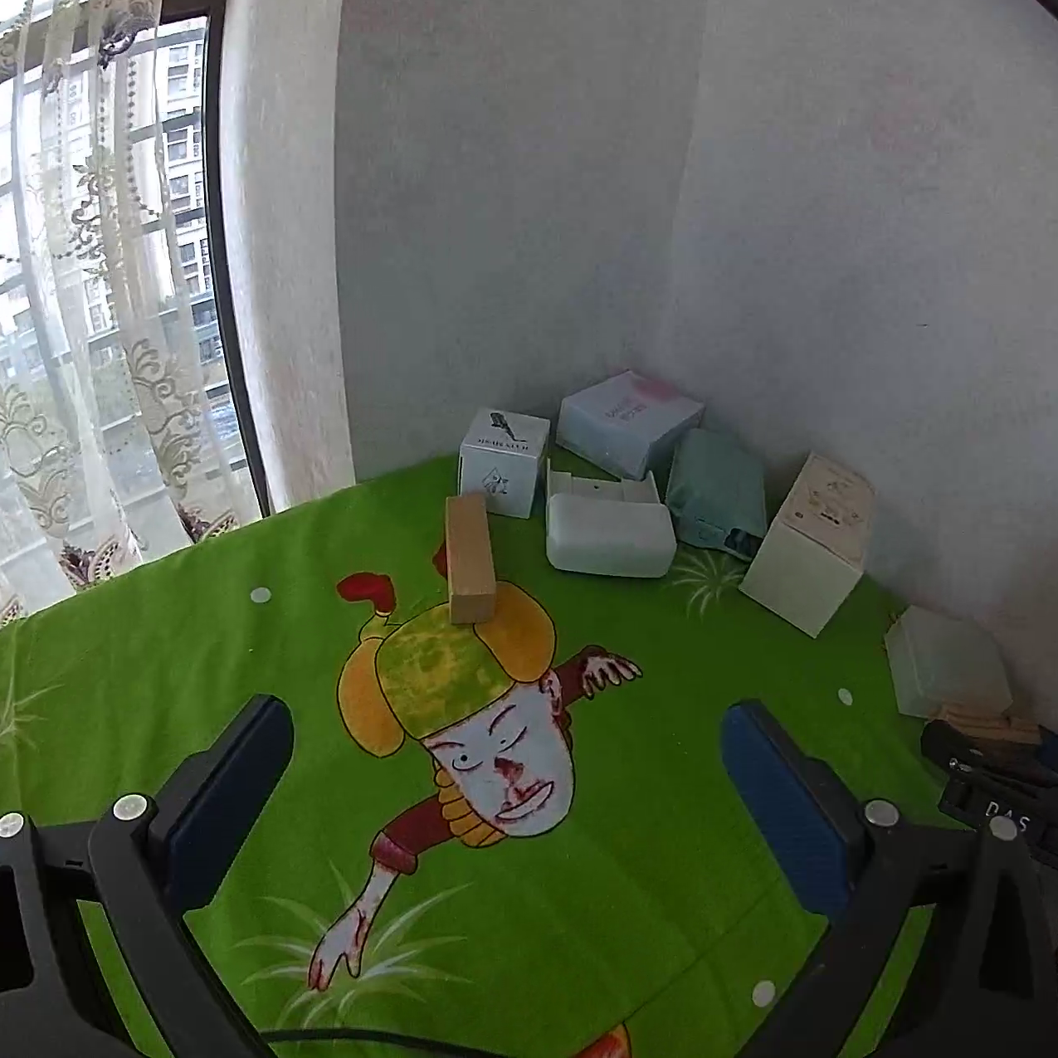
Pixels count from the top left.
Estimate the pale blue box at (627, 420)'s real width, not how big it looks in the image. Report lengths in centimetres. About 7.0 cm.
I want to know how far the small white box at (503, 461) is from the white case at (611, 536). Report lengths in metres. Just about 0.065 m.
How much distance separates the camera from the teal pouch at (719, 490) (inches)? It's about 10.1 in away.
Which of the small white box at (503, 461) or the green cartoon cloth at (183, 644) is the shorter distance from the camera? The green cartoon cloth is in front.
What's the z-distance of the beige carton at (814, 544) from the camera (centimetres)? It's about 20.1 cm away.
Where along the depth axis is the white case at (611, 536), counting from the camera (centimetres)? Its depth is about 23.3 cm.
